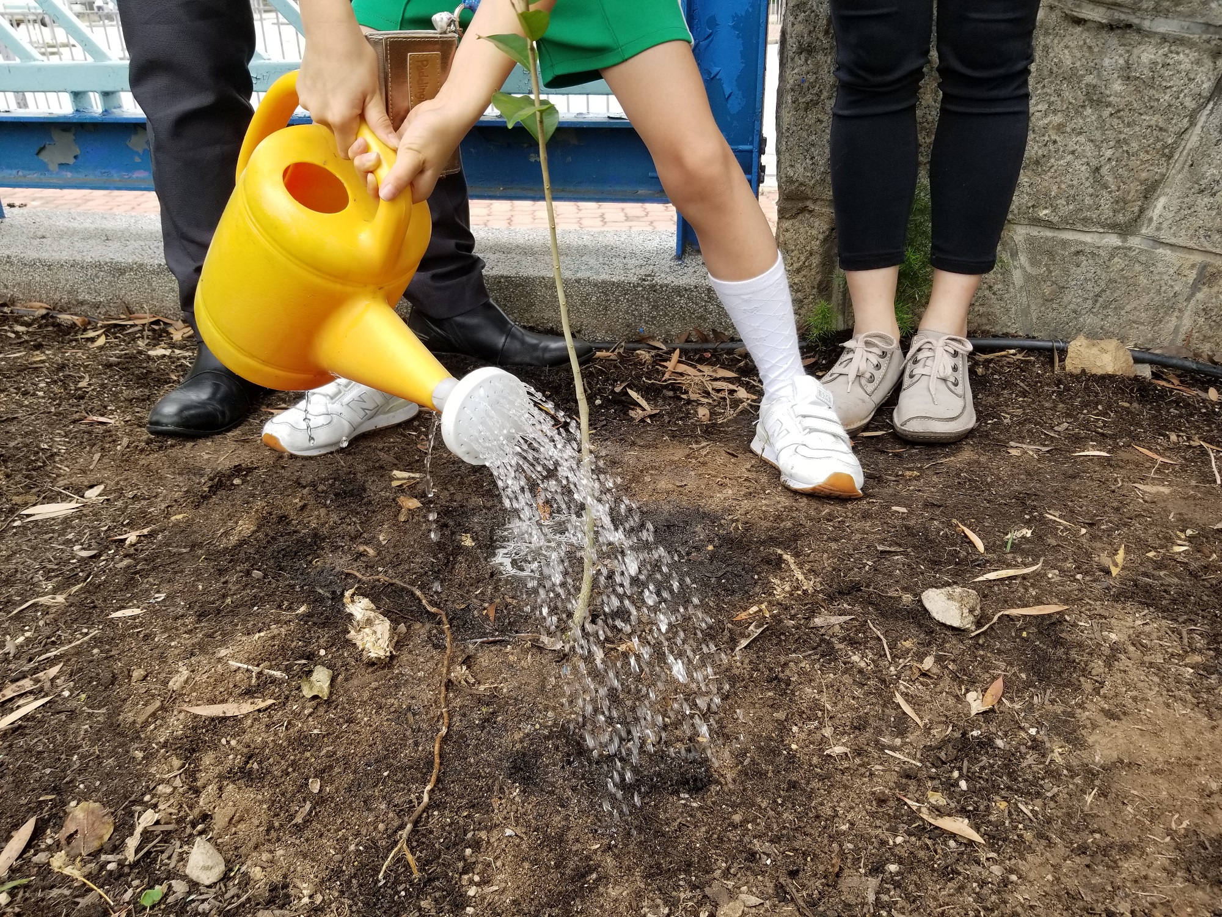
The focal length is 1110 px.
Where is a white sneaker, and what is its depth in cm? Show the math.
Pixel: (333, 418)
Edge pixels: (263, 435), (417, 405)
Size in pixels = sqrt((417 - 263)^2 + (435 - 405)^2) = 157 px
Physical size: about 24.0 cm
Distance = focal length * physical size / size in pixels = 1110 * 24.0 / 157 = 169.7 cm
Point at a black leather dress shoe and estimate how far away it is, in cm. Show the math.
Pixel: (492, 338)
Edge pixels: (407, 324), (592, 353)
Size in pixels = sqrt((592 - 407)^2 + (353 - 324)^2) = 187 px
Physical size: about 32.7 cm
Distance = focal length * physical size / size in pixels = 1110 * 32.7 / 187 = 194.1 cm
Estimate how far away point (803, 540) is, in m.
1.461
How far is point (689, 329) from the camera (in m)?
2.085
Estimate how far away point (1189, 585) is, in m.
1.361
